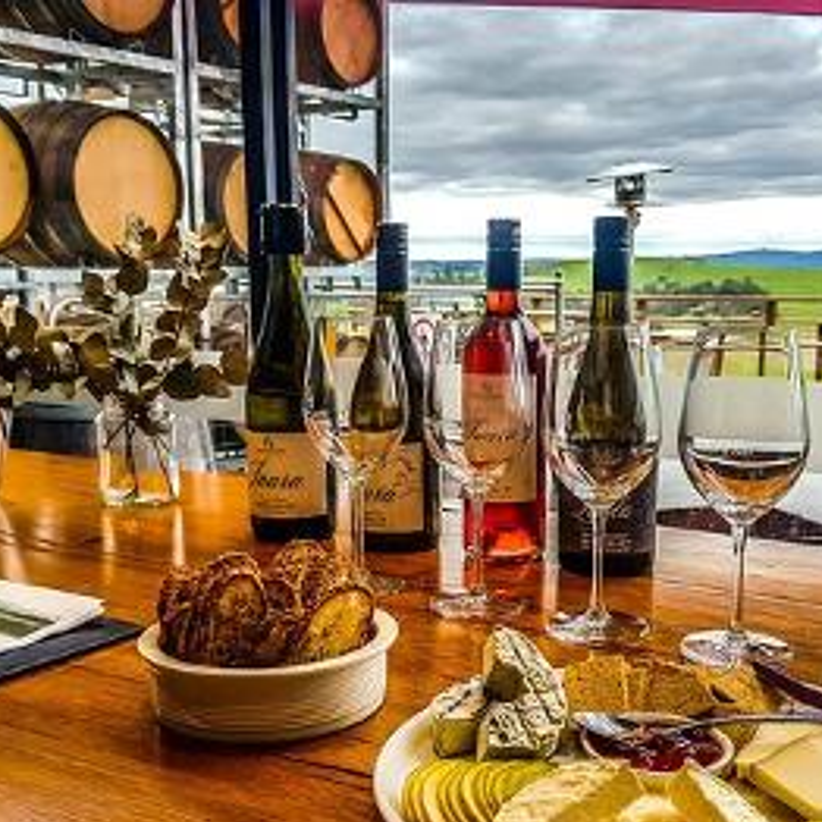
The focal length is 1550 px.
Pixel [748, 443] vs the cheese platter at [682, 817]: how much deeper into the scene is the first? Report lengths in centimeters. 31.8
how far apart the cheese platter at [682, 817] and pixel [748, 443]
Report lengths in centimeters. 37.8
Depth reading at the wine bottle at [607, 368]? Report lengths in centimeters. 113.4
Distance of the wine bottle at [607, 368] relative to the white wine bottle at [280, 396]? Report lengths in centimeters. 37.7
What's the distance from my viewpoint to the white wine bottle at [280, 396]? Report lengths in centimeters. 139.5
